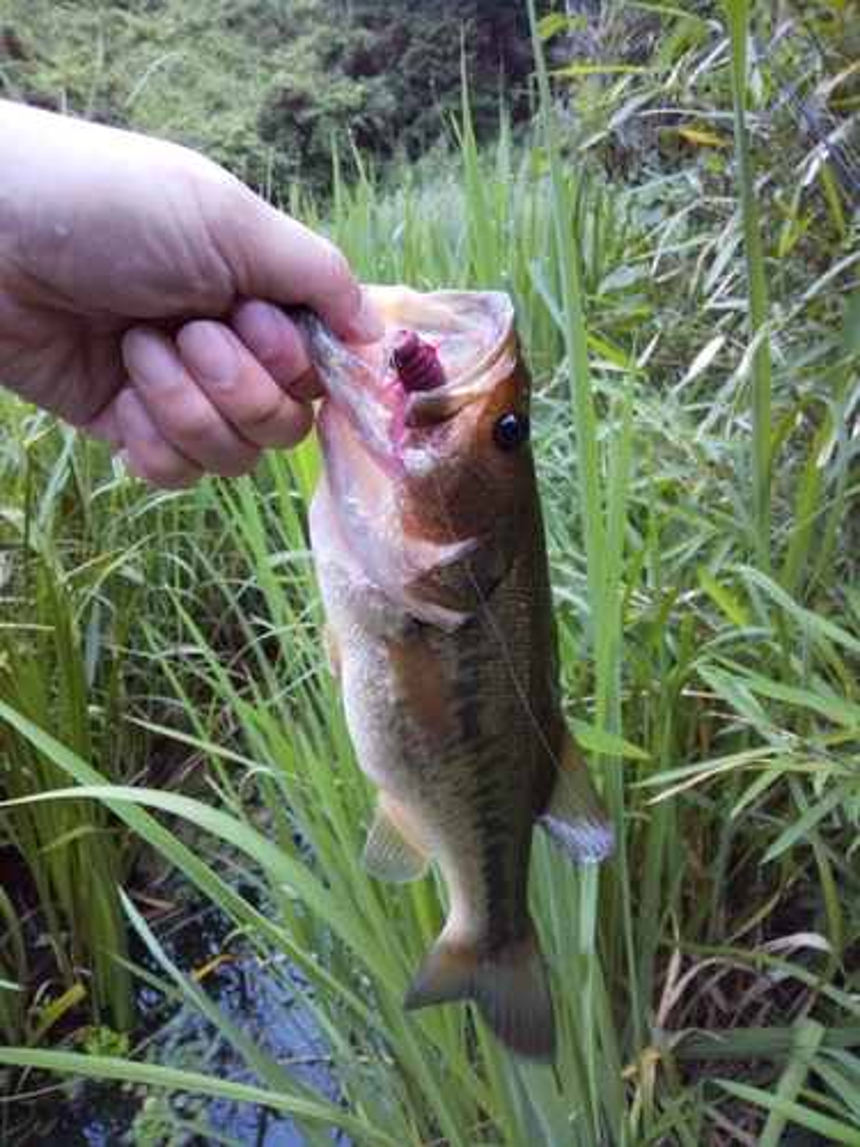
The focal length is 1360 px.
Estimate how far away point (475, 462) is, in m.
0.489
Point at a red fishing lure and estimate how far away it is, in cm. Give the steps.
Pixel: (409, 377)
Opposite edges: (391, 471), (418, 336)
Size in the image = √((418 − 391)² + (471 − 336)²) = 138 px
Real size ≈ 4.8 cm
Depth = focal length × real size / size in the image = 1360 × 4.8 / 138 = 47.3 cm
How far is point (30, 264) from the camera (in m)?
0.540
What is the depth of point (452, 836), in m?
0.535
